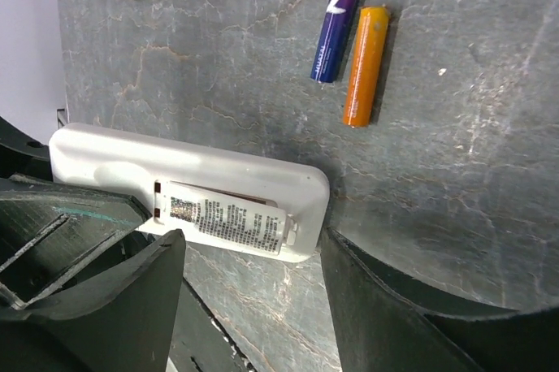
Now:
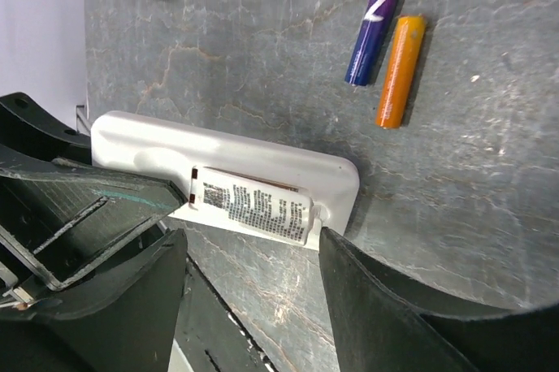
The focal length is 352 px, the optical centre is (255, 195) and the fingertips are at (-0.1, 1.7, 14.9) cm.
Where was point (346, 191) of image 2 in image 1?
[316, 202]
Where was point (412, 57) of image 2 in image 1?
[376, 50]
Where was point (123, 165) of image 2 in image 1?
[84, 180]
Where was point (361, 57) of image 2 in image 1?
[325, 52]
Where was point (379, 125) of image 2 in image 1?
[347, 124]
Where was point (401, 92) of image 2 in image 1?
[367, 88]
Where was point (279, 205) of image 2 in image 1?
[253, 219]
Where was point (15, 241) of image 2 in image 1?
out of view
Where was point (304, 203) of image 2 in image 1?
[280, 217]
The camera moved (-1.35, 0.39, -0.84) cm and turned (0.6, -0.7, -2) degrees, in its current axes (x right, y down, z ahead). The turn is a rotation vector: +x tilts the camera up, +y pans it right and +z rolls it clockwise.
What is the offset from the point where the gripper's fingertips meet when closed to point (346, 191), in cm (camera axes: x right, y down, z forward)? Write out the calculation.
Same point in image 1: (316, 202)
Lens distortion: small
Without the rotation = (316, 202) rotated by (-0.6, 0.7, 2) degrees = (320, 208)
Disparity in x = 320 − 346 = -26 px
Pixels from centre = 320 − 255 = 65 px
Depth = (focal length × move right − pixels from centre × move ahead) / disparity = (352 × (-1.35) − 65 × (-0.84)) / (-26) = (-475.2 − (-54.6)) / (-26) = -420.6 / (-26) = 16.2 cm
Right of the camera = (x − centre x) × depth / focal length = (346 − 255) × 16.2 / 352 = 4.2 cm
Down from the camera = (y − centre y) × depth / focal length = (191 − 195) × 16.2 / 352 = -0.2 cm
From the fingertips = (right, down, depth) − fingertips = (4.2, -0.2, 16.2) − (-0.1, 1.7, 14.9) = (4.3, -1.9, 1.3) cm
Is that point where the fingertips would close? no
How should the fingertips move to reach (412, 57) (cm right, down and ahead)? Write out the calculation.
Same point in image 1: (376, 50)
Lens distortion: small
Without the rotation = (376, 50) rotated by (-0.6, 0.7, 2) degrees = (385, 58)
Disparity in x = 385 − 412 = -27 px
Pixels from centre = 385 − 255 = 130 px
Depth = (focal length × move right − pixels from centre × move ahead) / disparity = (352 × (-1.35) − 130 × (-0.84)) / (-27) = (-475.2 − (-109.2)) / (-27) = -366 / (-27) = 13.6 cm
Right of the camera = (x − centre x) × depth / focal length = (412 − 255) × 13.6 / 352 = 6.1 cm
Down from the camera = (y − centre y) × depth / focal length = (57 − 195) × 13.6 / 352 = -5.3 cm
From the fingertips = (right, down, depth) − fingertips = (6.1, -5.3, 13.6) − (-0.1, 1.7, 14.9) = (6.2, -7.0, -1.3) cm
Is that point where the fingertips would close? no
